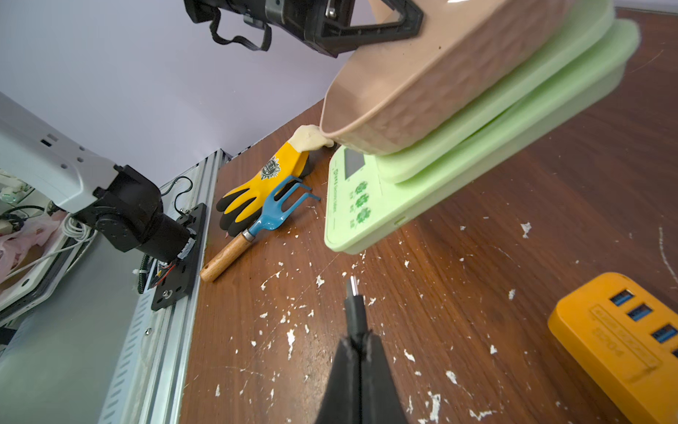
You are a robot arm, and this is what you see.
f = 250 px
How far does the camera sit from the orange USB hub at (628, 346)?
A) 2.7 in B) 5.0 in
B) 5.0 in

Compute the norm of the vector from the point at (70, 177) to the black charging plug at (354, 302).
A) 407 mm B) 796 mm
A) 407 mm

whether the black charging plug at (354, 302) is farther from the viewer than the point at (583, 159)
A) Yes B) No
B) No

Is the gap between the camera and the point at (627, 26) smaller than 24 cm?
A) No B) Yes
B) Yes

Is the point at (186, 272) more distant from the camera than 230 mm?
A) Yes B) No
A) Yes

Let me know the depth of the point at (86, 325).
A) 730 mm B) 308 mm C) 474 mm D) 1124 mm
C) 474 mm

